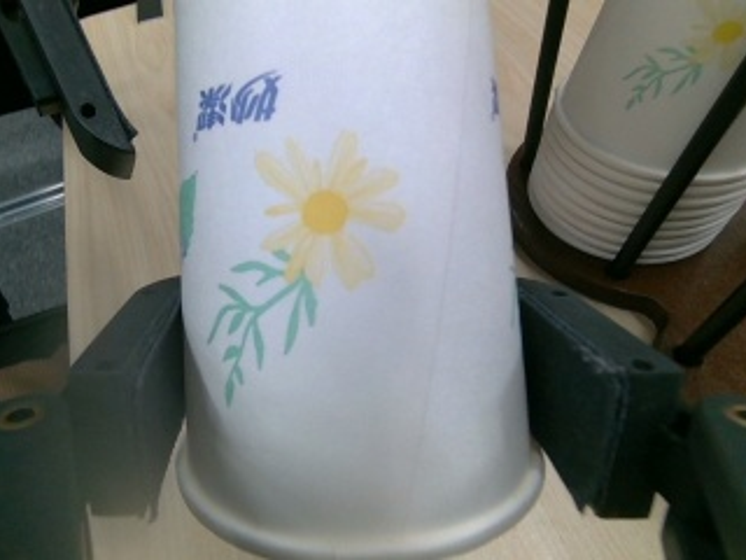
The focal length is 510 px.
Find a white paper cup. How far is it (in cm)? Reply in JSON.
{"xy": [360, 456], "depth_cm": 5.8}
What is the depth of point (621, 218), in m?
0.176
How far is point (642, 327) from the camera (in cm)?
18.8
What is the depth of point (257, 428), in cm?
6.0
